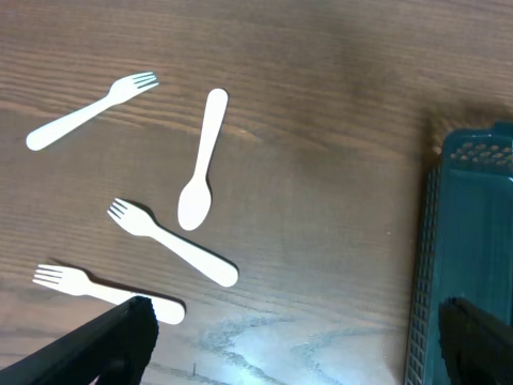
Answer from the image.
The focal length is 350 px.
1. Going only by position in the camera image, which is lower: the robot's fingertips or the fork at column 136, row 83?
In the camera image, the robot's fingertips appear lower than the fork at column 136, row 83.
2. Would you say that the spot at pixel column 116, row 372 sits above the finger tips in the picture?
Nope.
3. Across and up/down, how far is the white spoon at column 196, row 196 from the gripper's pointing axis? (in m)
To center the white spoon at column 196, row 196 on the tool axis, the gripper moves 0.104 m to the left and 0.097 m down.
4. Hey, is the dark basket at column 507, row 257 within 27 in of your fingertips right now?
Yep.
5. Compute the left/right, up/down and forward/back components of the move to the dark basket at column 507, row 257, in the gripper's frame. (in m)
The TCP reaches the dark basket at column 507, row 257 after a tool-frame translation of 0.229 m to the right, 0.150 m down and 0.229 m forward.
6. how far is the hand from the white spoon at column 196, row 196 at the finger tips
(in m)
About 0.303 m from the white spoon at column 196, row 196.
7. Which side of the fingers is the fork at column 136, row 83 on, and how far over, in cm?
For the fork at column 136, row 83: 17.9 cm to the left.
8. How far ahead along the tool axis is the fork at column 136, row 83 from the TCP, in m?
Looks like 0.341 m.
